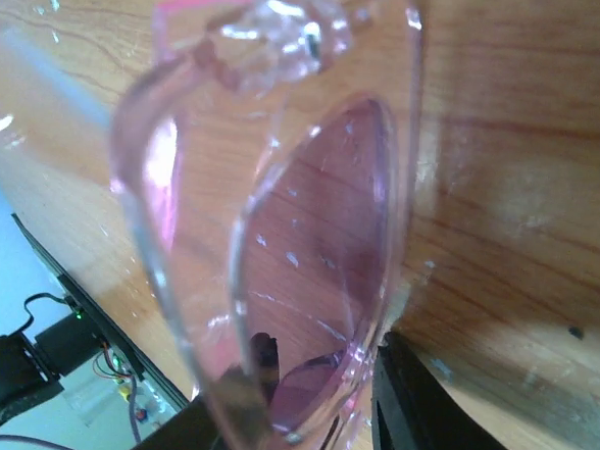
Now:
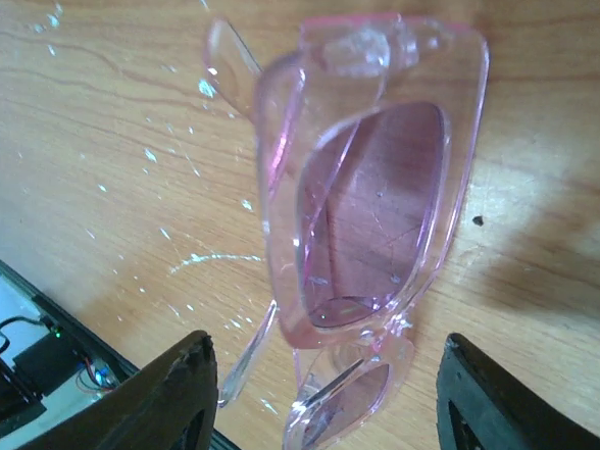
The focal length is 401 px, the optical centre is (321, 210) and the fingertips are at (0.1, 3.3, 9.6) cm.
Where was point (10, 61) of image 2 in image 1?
[19, 45]
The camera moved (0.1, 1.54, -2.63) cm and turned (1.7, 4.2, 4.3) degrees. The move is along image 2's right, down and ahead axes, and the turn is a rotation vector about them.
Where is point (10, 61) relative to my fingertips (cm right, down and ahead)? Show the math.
Match in image 1: (19, 45)
Lens distortion: small
With the camera's turn undone = (19, 45) rotated by (-1.7, -4.2, -4.3) degrees = (-38, 74)
Disparity in x = -38 − 10 = -48 px
Pixels from centre = -38 − 321 = -359 px
Depth = (focal length × move right − pixels from centre × move ahead) ÷ disparity = (401 × 0.1 − (-359) × (-2.63)) ÷ (-48) = (40.1 − 944.17) ÷ (-48) = -904.07 ÷ (-48) = 18.8 cm
Right of the camera ≈ -14.8 cm
Down from the camera ≈ -7.1 cm
Offset = (right, down, depth) − fingertips = (-14.8, -7.1, 18.8) − (0.1, 3.3, 9.6) = (-14.9, -10.4, 9.2) cm
Is that point where the fingertips would close? no
